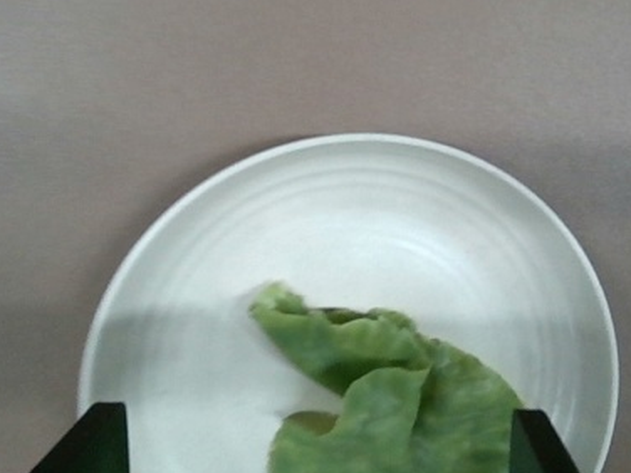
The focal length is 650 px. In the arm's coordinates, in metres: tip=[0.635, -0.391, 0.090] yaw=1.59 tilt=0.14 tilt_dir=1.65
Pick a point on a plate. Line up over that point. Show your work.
Plate: pixel (365, 220)
Spot straight below the gripper: (304, 343)
Offset right in the image ≈ 0.025 m
Offset up in the image ≈ 0.044 m
Image right, in the arm's axes = (cos(yaw), sin(yaw)) = (cos(1.59), sin(1.59)) = (-0.019, 1.000)
Image up, in the arm's axes = (-sin(yaw), cos(yaw)) = (-1.000, -0.019)
Move = offset right × image right + offset up × image up = 0.025 × (-0.019, 1.000) + 0.044 × (-1.000, -0.019) = (-0.044, 0.024) m
Goal = tip + move = (0.635, -0.391) + (-0.044, 0.024) = (0.591, -0.367) m
Distance to move = √((-0.044)² + 0.024²) = 0.050 m
Lined up already (within 0.02 m)? 0.050 ≥ 0.02, so no
